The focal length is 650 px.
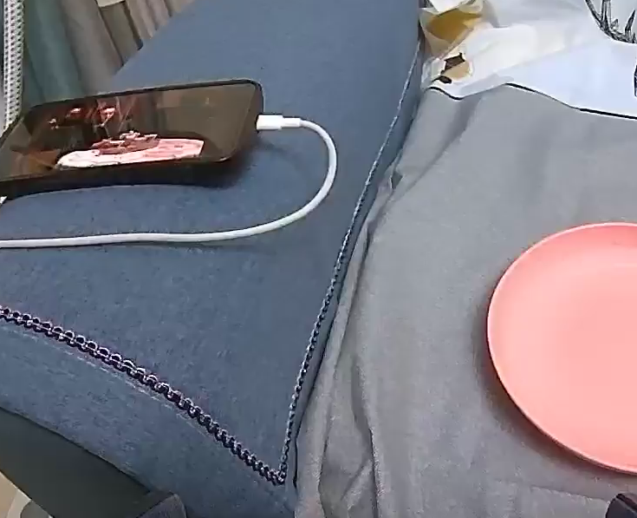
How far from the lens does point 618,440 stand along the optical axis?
329 millimetres

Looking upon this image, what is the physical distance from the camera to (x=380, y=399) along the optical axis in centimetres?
36.6

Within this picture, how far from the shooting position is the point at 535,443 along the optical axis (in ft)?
1.111

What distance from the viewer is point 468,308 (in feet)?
1.358

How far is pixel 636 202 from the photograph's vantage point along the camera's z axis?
1.555ft

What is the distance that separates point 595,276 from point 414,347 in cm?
14.0

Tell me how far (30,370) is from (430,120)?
43.7cm

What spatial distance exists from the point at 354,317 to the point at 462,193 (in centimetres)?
15.0

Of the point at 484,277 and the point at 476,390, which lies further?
the point at 484,277

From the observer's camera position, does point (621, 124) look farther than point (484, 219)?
Yes

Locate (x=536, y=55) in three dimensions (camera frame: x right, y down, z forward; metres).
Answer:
(0.225, -0.224, 0.640)

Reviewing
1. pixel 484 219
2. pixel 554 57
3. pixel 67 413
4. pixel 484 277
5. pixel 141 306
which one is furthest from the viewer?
pixel 554 57

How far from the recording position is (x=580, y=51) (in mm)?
630

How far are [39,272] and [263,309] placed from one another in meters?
0.114

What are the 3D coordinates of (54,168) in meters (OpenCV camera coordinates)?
(-0.143, -0.051, 0.326)

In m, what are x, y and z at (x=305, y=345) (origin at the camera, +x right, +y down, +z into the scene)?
(-0.008, 0.051, 0.376)

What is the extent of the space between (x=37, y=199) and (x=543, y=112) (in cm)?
44.3

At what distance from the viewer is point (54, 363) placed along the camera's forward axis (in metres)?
0.253

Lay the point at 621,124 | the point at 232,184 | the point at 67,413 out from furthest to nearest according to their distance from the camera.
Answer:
the point at 621,124
the point at 232,184
the point at 67,413

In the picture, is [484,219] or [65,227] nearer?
[65,227]

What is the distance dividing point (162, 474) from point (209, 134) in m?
0.171

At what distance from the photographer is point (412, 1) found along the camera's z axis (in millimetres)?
598

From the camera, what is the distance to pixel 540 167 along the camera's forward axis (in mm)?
512
